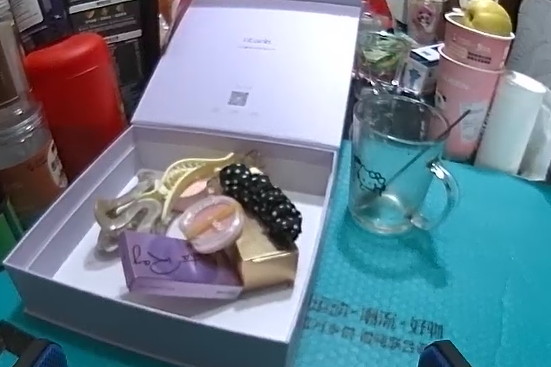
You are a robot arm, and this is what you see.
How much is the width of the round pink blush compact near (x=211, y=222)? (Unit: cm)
4.9 cm.
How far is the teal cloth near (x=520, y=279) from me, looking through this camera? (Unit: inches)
13.0 in.
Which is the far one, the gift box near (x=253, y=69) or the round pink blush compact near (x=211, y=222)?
The gift box.
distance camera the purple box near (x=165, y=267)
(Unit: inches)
11.8 in.
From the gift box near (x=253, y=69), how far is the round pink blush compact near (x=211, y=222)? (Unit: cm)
20.3 cm.
